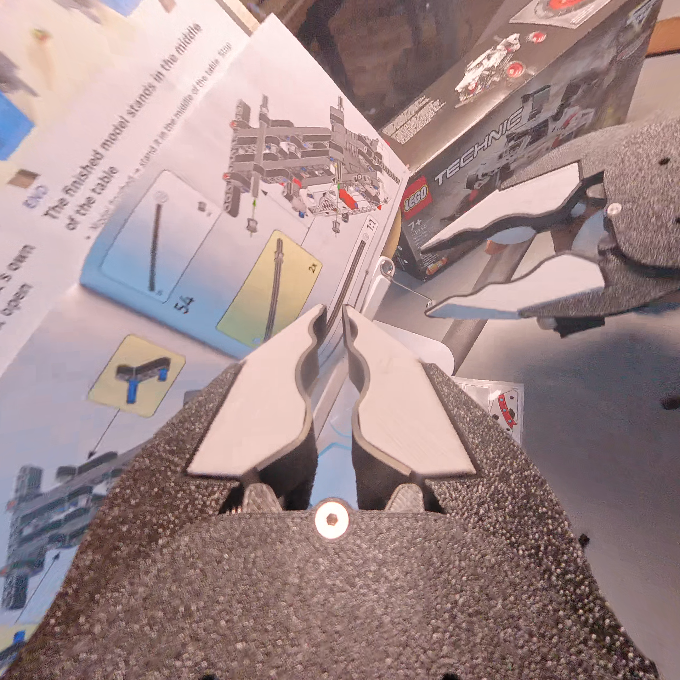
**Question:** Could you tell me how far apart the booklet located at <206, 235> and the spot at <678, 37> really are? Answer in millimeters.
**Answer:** 559 millimeters

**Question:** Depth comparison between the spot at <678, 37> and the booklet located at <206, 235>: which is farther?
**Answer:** The spot at <678, 37>

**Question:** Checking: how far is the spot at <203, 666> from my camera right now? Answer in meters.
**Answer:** 0.037 meters

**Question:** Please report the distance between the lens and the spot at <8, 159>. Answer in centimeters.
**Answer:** 11.2 centimeters

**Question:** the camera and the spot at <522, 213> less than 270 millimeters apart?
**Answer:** Yes

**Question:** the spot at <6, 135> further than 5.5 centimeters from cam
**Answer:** Yes

